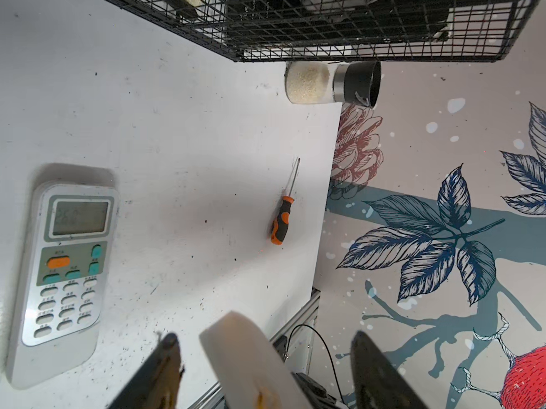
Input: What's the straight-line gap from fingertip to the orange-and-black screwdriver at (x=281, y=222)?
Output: 38.2 cm
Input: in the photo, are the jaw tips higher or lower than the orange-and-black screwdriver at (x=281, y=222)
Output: lower
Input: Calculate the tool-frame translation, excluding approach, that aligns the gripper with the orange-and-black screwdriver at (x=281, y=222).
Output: 3.3 cm to the right; 17.9 cm down
